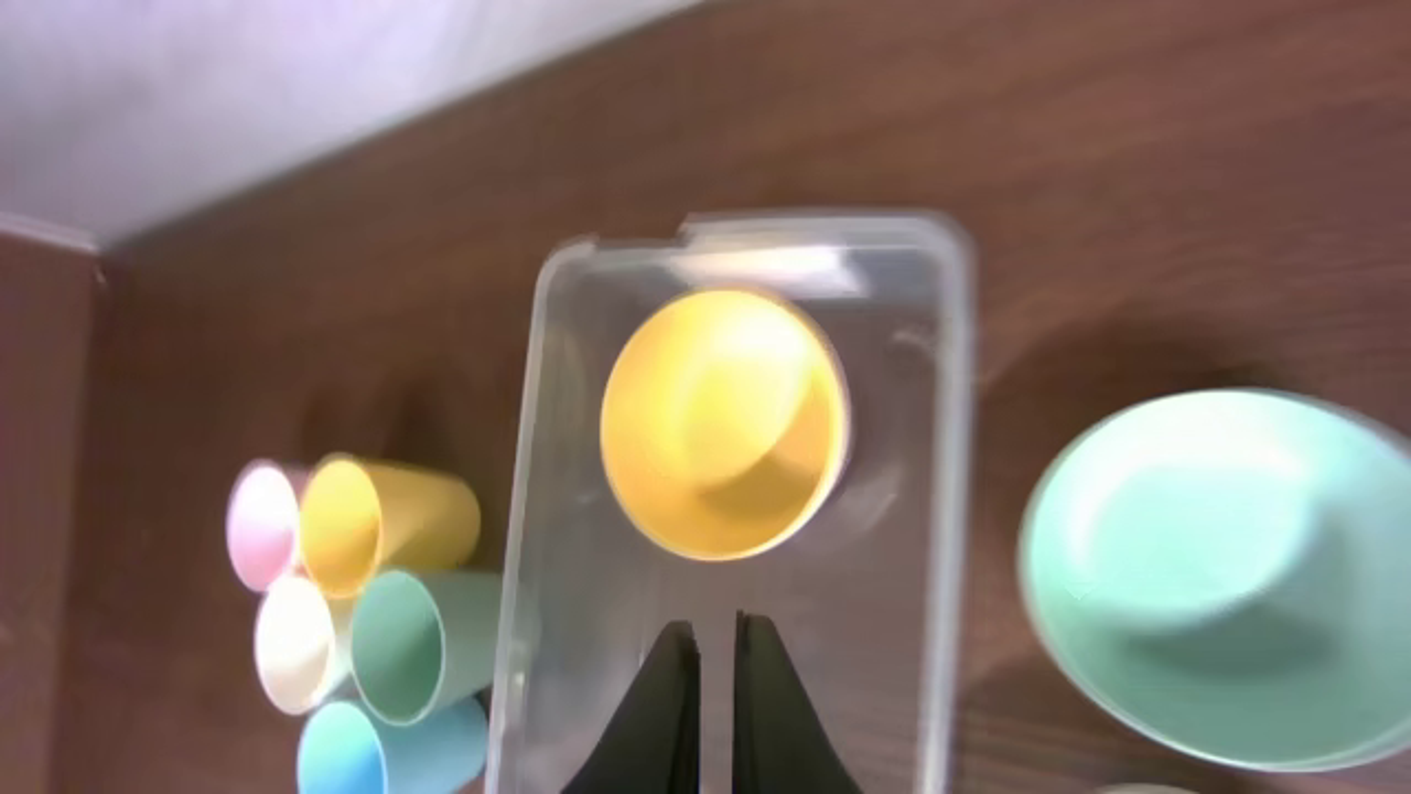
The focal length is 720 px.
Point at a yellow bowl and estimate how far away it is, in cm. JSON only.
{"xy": [728, 395], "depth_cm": 36.1}
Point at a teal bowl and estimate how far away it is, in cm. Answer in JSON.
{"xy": [1218, 541], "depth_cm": 26.8}
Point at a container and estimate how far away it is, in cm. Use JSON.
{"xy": [854, 585], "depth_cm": 33.9}
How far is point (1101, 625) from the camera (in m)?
0.271
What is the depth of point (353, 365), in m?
0.557
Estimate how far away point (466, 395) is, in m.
0.489
